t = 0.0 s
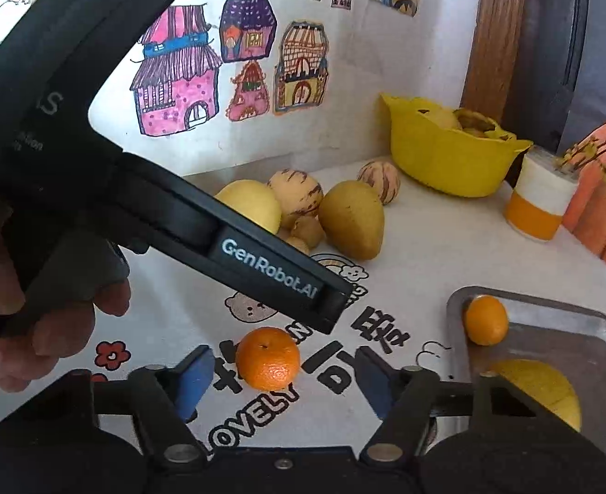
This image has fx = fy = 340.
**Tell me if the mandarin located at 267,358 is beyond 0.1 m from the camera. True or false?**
true

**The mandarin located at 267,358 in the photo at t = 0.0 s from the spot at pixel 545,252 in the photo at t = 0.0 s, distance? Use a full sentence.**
The estimated distance from the spot at pixel 545,252 in the photo at t = 0.0 s to the mandarin located at 267,358 in the photo at t = 0.0 s is 0.38 m.

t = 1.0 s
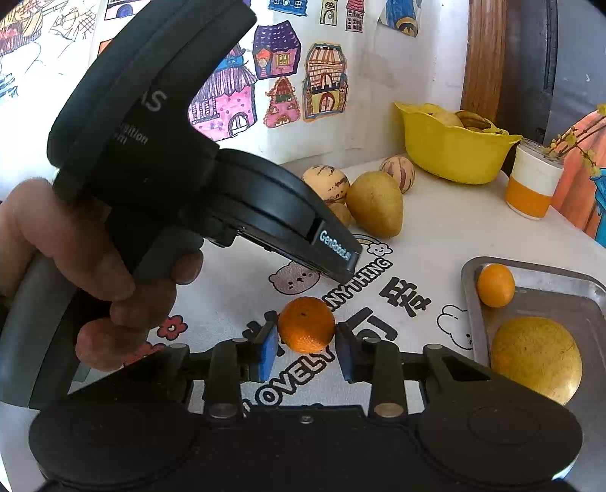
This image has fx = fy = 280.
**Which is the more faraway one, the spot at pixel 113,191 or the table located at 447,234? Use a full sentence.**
Given the spot at pixel 113,191 and the table located at 447,234, the farther one from the lens is the table located at 447,234.

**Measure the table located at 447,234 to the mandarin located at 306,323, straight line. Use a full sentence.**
The straight-line distance between the table located at 447,234 and the mandarin located at 306,323 is 0.22 m.

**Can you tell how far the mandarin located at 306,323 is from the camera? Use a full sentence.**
From the viewpoint of this photo, the mandarin located at 306,323 is 0.13 m away.

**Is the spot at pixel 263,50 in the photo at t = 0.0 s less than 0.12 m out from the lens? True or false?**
false

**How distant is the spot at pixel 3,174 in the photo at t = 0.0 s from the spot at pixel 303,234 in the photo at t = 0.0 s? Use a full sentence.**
The 3D distance between the spot at pixel 303,234 in the photo at t = 0.0 s and the spot at pixel 3,174 in the photo at t = 0.0 s comes to 0.22 m.

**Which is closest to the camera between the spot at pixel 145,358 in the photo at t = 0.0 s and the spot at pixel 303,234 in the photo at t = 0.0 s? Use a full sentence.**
From the camera's viewpoint, the closer of the spot at pixel 145,358 in the photo at t = 0.0 s and the spot at pixel 303,234 in the photo at t = 0.0 s is the spot at pixel 145,358 in the photo at t = 0.0 s.

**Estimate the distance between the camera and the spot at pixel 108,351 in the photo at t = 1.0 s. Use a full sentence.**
Along the camera's viewing axis, the spot at pixel 108,351 in the photo at t = 1.0 s is 0.08 m out.

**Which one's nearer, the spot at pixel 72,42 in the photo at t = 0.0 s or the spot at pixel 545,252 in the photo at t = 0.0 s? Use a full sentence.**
Of the spot at pixel 72,42 in the photo at t = 0.0 s and the spot at pixel 545,252 in the photo at t = 0.0 s, nearest the camera position is the spot at pixel 72,42 in the photo at t = 0.0 s.

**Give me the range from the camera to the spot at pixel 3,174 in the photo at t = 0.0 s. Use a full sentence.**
Measured from the camera, the spot at pixel 3,174 in the photo at t = 0.0 s is 0.06 m away.

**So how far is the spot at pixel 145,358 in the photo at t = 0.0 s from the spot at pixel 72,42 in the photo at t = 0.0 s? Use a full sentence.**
The direct distance between the spot at pixel 145,358 in the photo at t = 0.0 s and the spot at pixel 72,42 in the photo at t = 0.0 s works out to 0.16 m.

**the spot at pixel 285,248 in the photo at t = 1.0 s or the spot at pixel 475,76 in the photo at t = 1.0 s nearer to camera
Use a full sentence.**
Of the two, the spot at pixel 285,248 in the photo at t = 1.0 s and the spot at pixel 475,76 in the photo at t = 1.0 s, the one nearest the camera is the spot at pixel 285,248 in the photo at t = 1.0 s.

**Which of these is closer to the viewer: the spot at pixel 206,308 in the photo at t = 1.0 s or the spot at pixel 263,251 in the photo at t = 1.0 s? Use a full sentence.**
Comparing the spot at pixel 206,308 in the photo at t = 1.0 s with the spot at pixel 263,251 in the photo at t = 1.0 s, the nearer to the camera is the spot at pixel 206,308 in the photo at t = 1.0 s.

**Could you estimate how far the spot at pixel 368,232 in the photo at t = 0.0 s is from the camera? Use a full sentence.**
The spot at pixel 368,232 in the photo at t = 0.0 s has a depth from the camera of 0.26 m.

